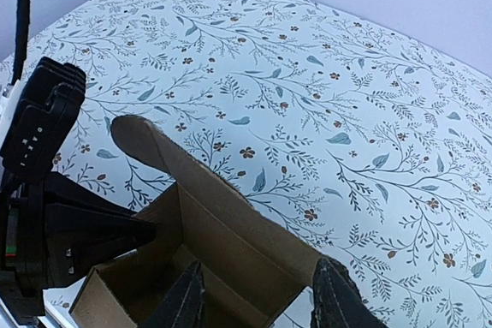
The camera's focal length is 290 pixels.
Q: In camera depth, does carrying the box at [257, 265] to the floral cloth at [383, 150] take it farther from the lens or closer to the lens? Answer in JSON.
A: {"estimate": "farther"}
Q: Would moving right or moving left take the gripper away from the floral cloth at [383, 150]? Answer in JSON.
A: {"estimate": "left"}
Q: Considering only the image's vertical axis, to reach the floral cloth at [383, 150], which way does the box at [257, 265] need to move? Answer in JSON.
A: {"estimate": "up"}
Q: Where is the floral cloth at [383, 150] relative to the box at [257, 265] in the image, left or right? Answer in JSON.
A: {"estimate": "right"}
